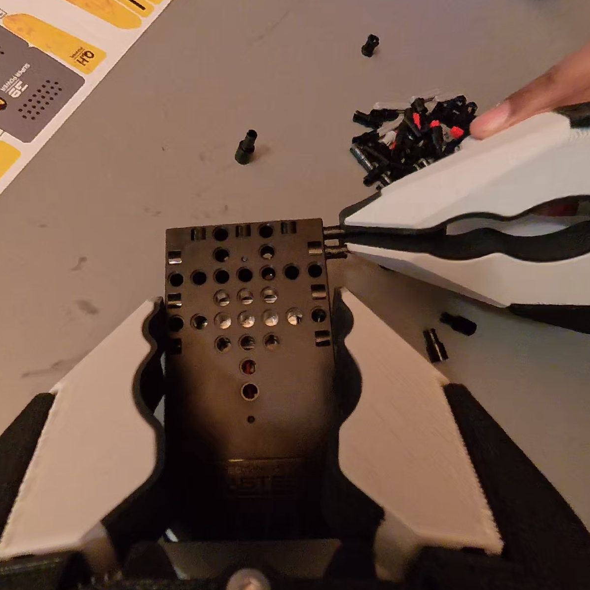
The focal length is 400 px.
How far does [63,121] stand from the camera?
16.5 centimetres

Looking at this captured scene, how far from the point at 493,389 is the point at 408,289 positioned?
0.215 feet

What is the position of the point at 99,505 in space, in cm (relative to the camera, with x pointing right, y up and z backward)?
(-3.3, -3.5, -5.9)

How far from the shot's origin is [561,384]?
22.6 cm

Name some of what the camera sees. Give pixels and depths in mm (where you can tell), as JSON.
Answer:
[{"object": "black perforated block", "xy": [246, 326], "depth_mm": 132}, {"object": "small black pin", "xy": [331, 241]}]

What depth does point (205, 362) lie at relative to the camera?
0.410 ft

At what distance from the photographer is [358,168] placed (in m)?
0.22

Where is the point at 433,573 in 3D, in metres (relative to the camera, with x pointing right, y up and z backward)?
(0.020, -0.041, -0.057)

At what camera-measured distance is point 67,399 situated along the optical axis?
0.08 m

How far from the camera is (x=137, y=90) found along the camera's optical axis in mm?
185

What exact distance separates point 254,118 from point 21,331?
0.477ft

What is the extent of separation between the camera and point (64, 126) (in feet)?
0.54

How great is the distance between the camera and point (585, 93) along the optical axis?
14.8cm
